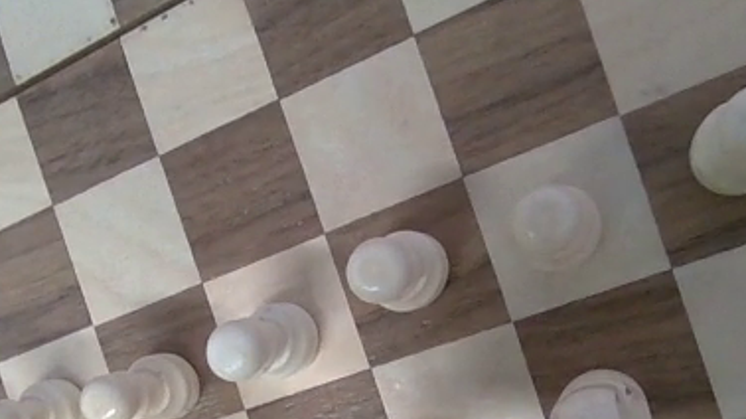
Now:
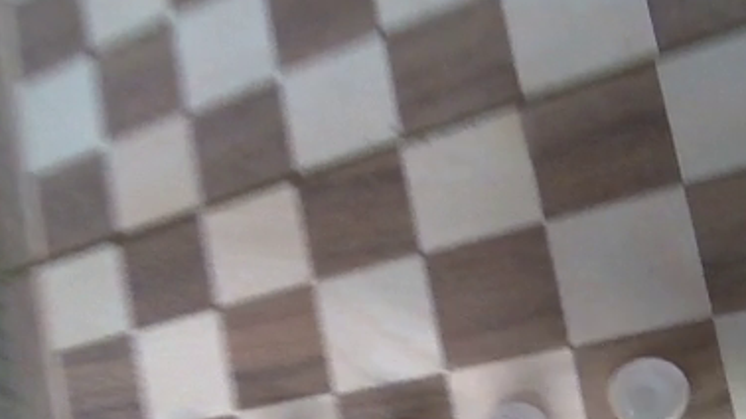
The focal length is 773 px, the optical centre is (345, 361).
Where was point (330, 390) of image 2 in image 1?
[90, 322]
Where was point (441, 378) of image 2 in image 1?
[200, 290]
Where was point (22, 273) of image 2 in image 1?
out of view
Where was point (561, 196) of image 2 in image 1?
[291, 67]
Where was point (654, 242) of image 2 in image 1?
[392, 104]
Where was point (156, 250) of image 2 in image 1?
out of view
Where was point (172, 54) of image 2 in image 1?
out of view
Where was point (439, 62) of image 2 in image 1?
out of view
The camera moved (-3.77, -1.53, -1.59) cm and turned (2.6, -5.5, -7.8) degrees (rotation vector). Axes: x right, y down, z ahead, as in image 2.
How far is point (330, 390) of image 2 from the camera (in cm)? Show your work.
Match in image 1: (90, 322)
Lens distortion: small
Without the rotation = (90, 322) rotated by (-2.6, 5.5, 7.8) degrees = (175, 329)
Shift in x = 175 − 330 = -155 px
Pixels from centre = 175 − 345 = -170 px
Depth = (focal length × move right − pixels from centre × move ahead) / shift = (773 × (-3.77) − (-170) × (-1.59)) / (-155) = (-2914.21 − 270.3) / (-155) = -3184.51 / (-155) = 20.5 cm
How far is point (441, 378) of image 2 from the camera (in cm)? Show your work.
Match in image 1: (200, 290)
Lens distortion: small
Without the rotation = (200, 290) rotated by (-2.6, 5.5, 7.8) degrees = (284, 312)
Shift in x = 284 − 441 = -157 px
Pixels from centre = 284 − 345 = -61 px
Depth = (focal length × move right − pixels from centre × move ahead) / shift = (773 × (-3.77) − (-61) × (-1.59)) / (-157) = (-2914.21 − 96.99) / (-157) = -3011.2 / (-157) = 19.2 cm
